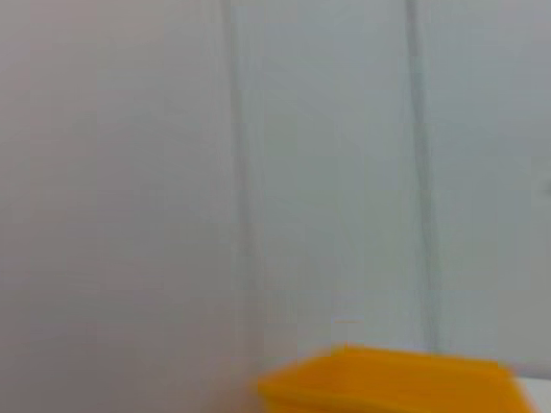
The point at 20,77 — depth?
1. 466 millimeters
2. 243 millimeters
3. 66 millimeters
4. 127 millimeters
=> 1
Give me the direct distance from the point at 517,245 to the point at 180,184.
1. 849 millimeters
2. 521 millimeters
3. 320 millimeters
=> 2
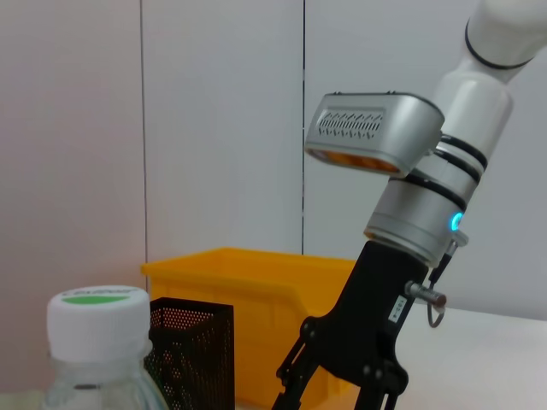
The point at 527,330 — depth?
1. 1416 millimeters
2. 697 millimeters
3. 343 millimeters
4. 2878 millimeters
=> 2
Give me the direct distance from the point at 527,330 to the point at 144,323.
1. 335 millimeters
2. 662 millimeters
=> 2
